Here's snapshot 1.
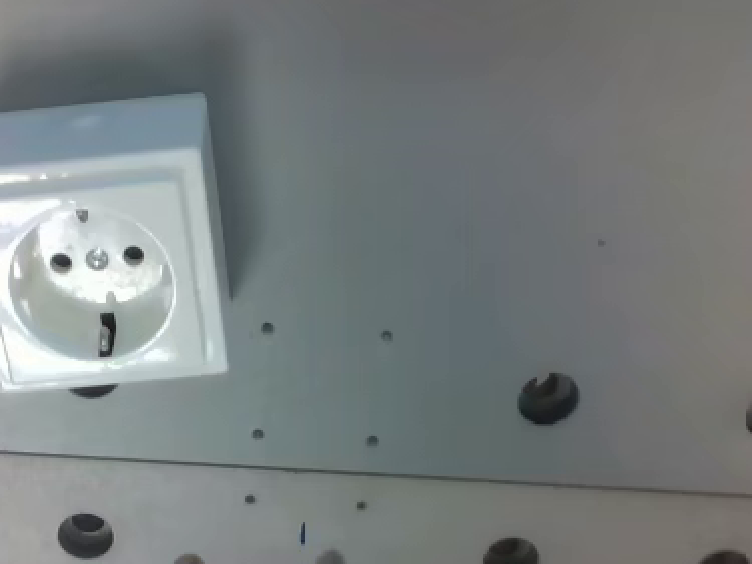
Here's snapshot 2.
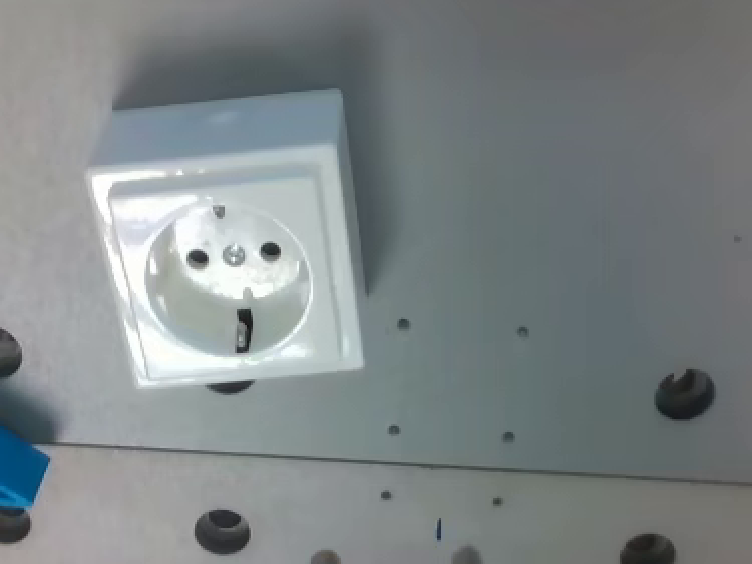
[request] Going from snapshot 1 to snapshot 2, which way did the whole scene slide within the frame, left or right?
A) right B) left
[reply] A)
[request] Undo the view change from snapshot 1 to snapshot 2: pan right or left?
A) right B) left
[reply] A)
